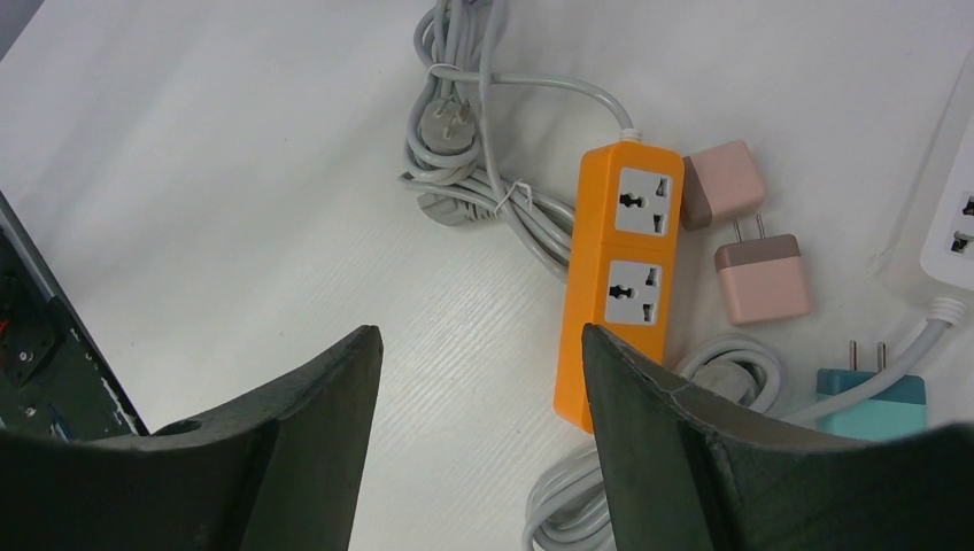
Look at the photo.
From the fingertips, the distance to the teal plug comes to 22.6 cm.
